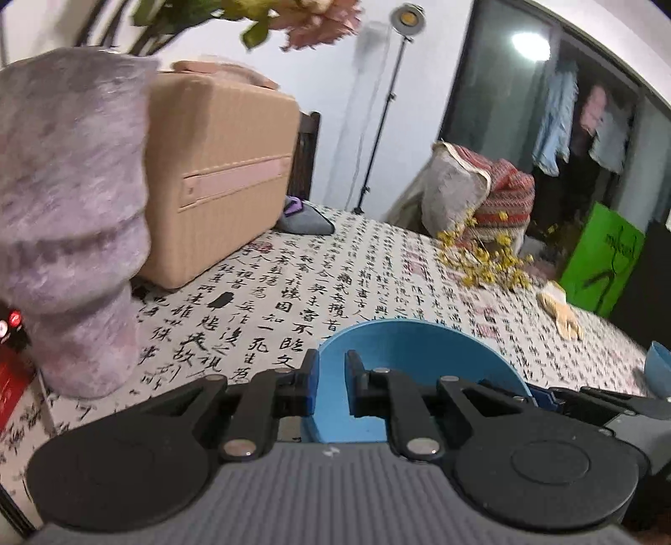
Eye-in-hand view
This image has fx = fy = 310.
camera-to-surface at (435, 160) distance: 118.6 centimeters.
camera-to-surface at (360, 142) distance: 176.4 centimeters.
camera-to-surface at (87, 389) distance: 17.8 centimeters.
camera-to-surface at (194, 168) distance: 27.1 centimeters.
